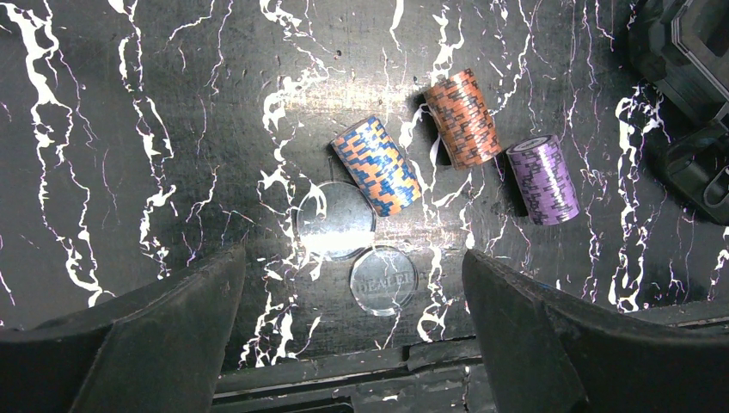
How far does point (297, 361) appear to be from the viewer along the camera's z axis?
31.7 cm

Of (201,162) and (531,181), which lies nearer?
(201,162)

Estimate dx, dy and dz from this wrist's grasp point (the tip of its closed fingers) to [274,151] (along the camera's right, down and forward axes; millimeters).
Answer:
(-61, -62, 134)

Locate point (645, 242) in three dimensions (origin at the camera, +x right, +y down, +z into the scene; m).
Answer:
(0.293, 0.033, 0.374)

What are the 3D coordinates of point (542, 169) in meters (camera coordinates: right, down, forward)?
(0.146, -0.032, 0.293)

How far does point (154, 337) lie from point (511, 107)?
12.59 inches

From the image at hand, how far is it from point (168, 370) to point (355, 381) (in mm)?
274

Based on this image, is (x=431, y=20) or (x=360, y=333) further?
(x=360, y=333)

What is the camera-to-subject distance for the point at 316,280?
30.5 centimetres

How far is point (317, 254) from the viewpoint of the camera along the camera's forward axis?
30.1cm

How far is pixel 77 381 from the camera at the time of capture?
61 mm

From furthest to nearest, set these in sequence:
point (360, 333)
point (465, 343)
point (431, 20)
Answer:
point (465, 343), point (360, 333), point (431, 20)

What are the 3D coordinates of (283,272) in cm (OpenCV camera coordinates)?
(-6.0, 5.0, 29.8)

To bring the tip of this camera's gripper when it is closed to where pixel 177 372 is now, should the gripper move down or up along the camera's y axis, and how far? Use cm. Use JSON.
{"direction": "down", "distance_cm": 2.4}

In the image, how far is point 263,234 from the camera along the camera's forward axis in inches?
11.42

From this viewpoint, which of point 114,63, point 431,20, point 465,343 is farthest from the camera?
point 465,343

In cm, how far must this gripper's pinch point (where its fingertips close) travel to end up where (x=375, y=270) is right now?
16.8

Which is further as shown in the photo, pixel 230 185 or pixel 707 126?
pixel 707 126

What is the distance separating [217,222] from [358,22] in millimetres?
186

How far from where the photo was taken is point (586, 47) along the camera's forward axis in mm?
328

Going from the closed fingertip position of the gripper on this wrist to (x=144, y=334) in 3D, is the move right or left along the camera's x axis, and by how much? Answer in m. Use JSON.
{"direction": "left", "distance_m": 0.044}

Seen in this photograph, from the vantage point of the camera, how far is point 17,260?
0.839 feet

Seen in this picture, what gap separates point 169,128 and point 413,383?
11.76 inches

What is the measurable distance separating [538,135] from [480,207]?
0.275 feet

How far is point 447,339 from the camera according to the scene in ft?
1.116

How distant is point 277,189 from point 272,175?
1.1 cm

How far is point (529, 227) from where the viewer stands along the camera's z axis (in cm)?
34.2
